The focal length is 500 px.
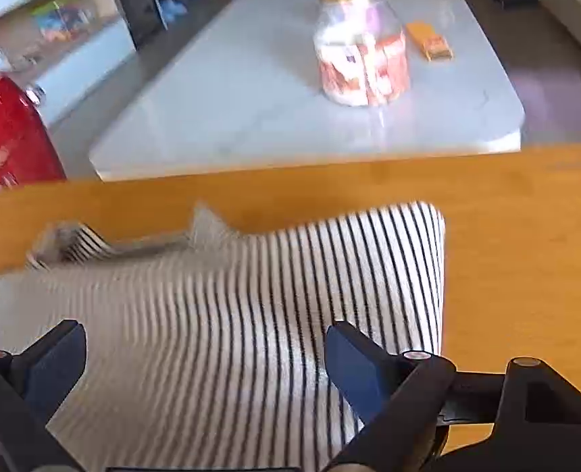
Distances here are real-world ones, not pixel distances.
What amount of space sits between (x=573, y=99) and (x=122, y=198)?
1447 millimetres

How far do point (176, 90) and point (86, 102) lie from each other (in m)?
1.513

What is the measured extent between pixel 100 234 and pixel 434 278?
21.4cm

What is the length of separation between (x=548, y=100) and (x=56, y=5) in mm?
2228

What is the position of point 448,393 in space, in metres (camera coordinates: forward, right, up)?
(0.084, 0.029, -0.028)

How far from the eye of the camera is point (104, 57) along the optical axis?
89.43 inches

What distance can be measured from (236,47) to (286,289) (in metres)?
0.856

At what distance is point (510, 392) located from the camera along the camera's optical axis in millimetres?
76

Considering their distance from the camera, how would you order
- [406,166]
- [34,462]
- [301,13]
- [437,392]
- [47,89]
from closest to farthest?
[34,462]
[437,392]
[406,166]
[301,13]
[47,89]

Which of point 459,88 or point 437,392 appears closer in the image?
point 437,392

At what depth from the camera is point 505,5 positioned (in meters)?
1.977

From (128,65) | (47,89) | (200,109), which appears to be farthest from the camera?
(128,65)

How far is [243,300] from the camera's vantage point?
0.570 ft

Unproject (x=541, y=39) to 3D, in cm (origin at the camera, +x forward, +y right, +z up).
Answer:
(168.5, 100.8, 73.2)

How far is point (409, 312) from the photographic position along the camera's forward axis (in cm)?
16.7

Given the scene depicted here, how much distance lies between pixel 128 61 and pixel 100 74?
24.1 cm

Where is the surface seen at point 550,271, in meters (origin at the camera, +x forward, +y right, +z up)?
(0.210, 0.121, -0.017)

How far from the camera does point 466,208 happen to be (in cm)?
25.5

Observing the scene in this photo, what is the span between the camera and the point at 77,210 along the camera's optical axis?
333 mm

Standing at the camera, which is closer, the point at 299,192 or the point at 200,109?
the point at 299,192

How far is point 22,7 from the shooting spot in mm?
2006

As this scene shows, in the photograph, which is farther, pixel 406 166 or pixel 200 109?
pixel 200 109

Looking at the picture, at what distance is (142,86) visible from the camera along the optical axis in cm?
207.9
